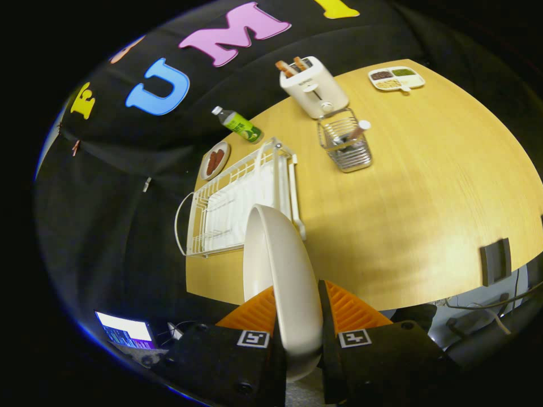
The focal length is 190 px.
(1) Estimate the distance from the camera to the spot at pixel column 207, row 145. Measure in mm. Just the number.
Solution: 969
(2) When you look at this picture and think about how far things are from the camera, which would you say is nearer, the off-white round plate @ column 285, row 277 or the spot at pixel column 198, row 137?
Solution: off-white round plate @ column 285, row 277
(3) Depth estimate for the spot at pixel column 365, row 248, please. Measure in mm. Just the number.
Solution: 273
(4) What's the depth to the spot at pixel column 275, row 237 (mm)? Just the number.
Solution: 117
